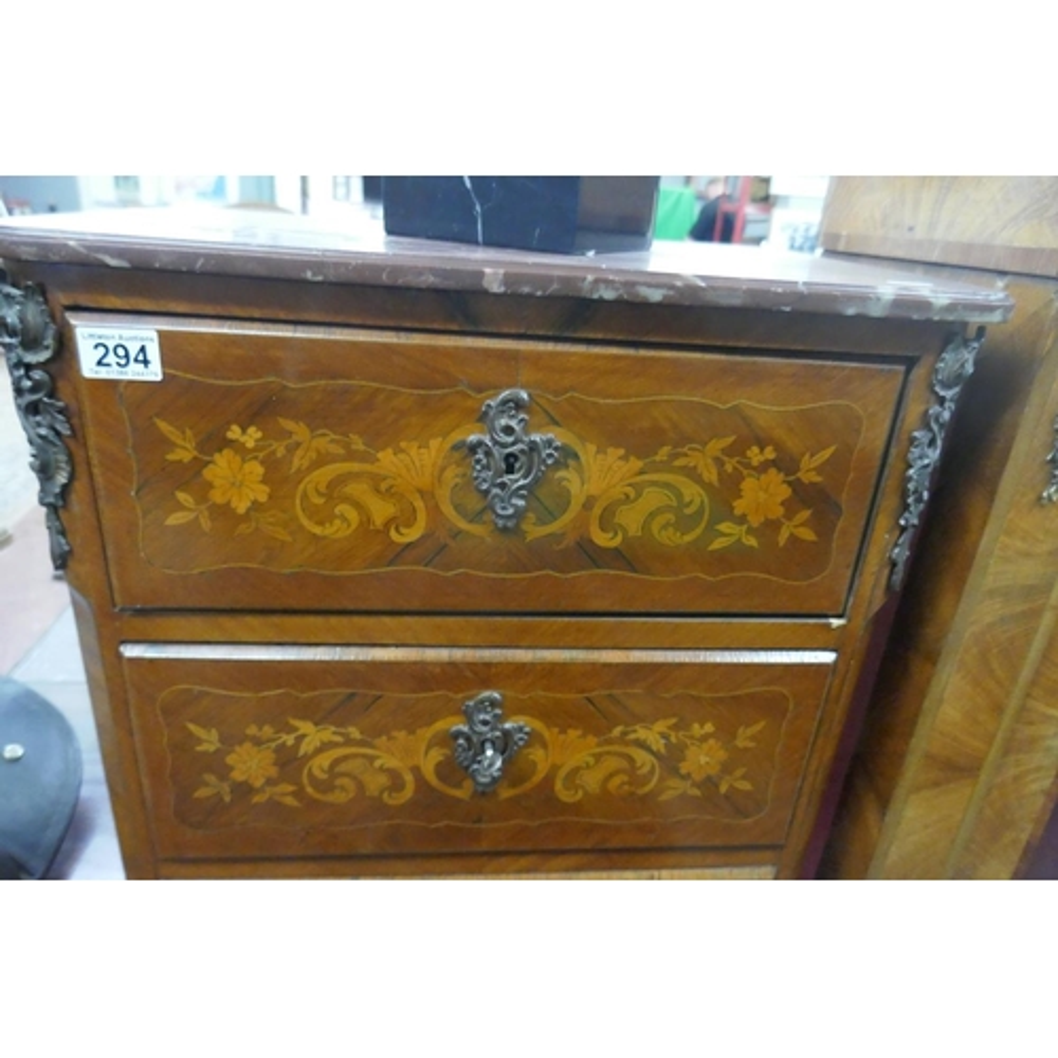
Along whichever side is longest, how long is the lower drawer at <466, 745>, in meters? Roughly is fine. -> approximately 0.45 meters
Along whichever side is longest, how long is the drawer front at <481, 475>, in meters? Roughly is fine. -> approximately 0.47 meters
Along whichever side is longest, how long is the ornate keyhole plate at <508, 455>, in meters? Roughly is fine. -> approximately 0.08 meters
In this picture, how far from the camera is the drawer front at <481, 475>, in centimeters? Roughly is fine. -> approximately 62 centimeters
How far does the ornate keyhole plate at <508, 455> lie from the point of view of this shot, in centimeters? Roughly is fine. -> approximately 62 centimeters
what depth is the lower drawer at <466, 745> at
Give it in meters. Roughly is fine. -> approximately 0.70 meters
